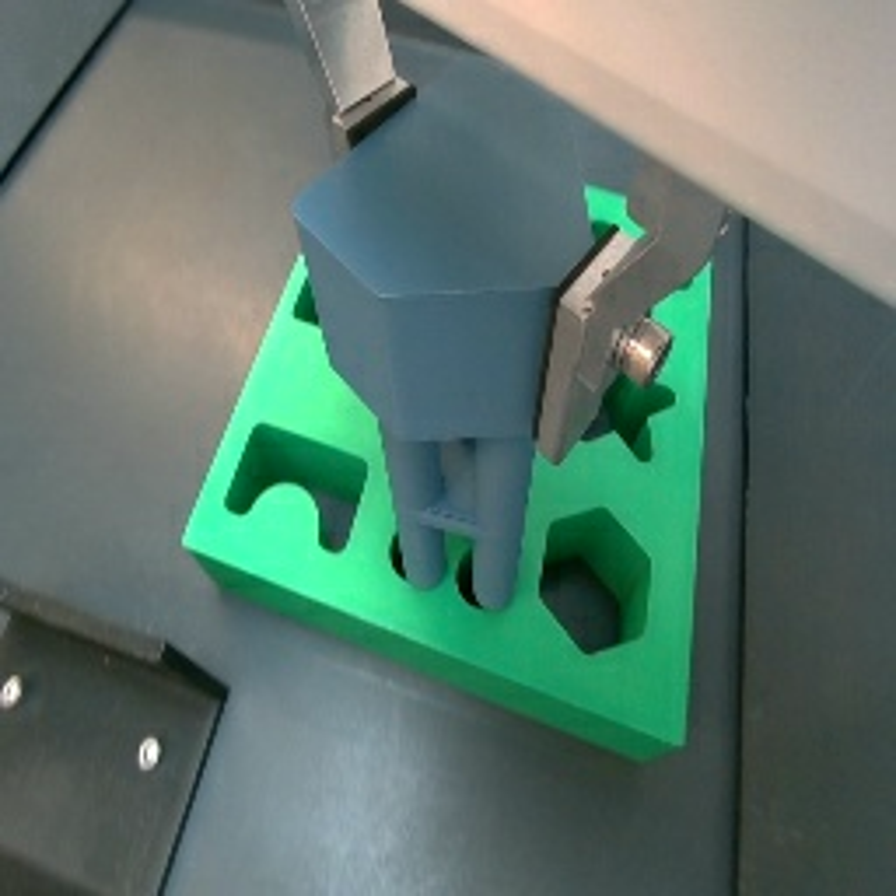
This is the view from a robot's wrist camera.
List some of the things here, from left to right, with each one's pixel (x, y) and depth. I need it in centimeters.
- black metal bracket: [106, 733], 26.5 cm
- green shape sorting board: [292, 512], 25.8 cm

